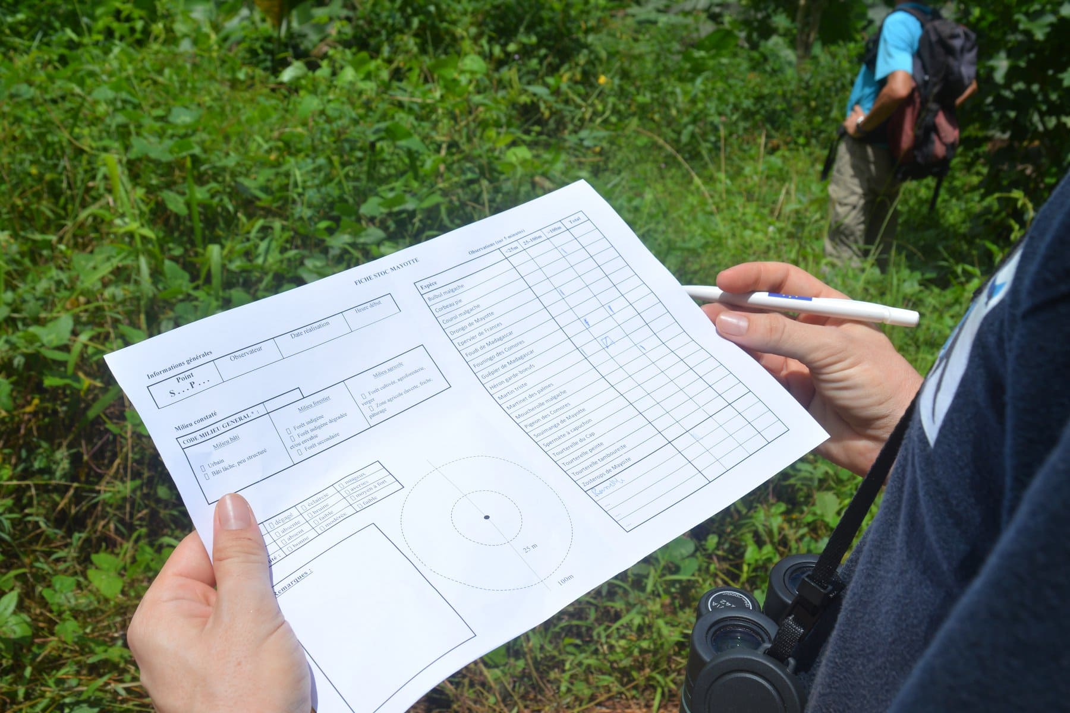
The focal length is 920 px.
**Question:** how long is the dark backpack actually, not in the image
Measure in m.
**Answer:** 0.6

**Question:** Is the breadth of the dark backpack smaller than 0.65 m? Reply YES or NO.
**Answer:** YES.

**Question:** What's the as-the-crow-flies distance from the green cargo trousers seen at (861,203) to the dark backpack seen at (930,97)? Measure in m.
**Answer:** 0.4

